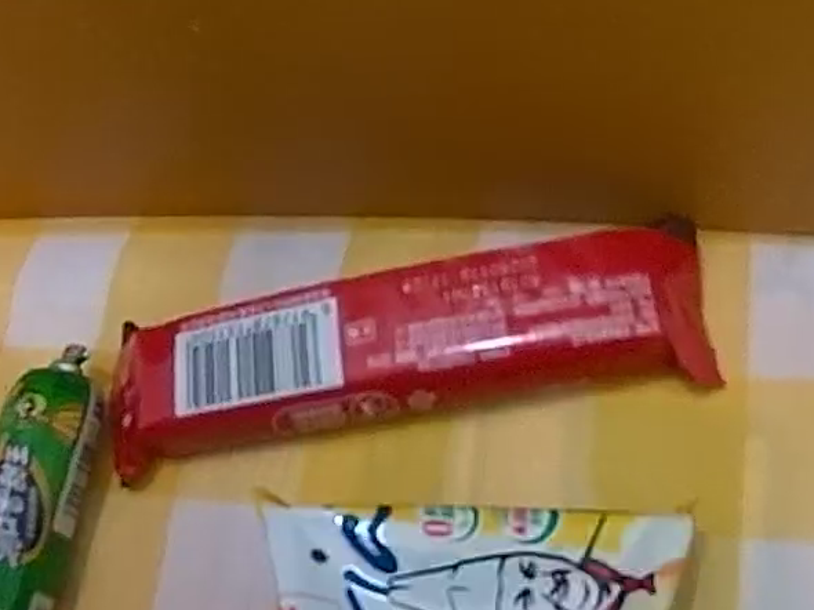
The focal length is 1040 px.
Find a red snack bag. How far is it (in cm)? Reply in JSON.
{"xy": [592, 304], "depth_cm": 19.0}
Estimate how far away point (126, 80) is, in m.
0.184
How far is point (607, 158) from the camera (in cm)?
18.9
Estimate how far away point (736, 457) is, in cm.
18.9
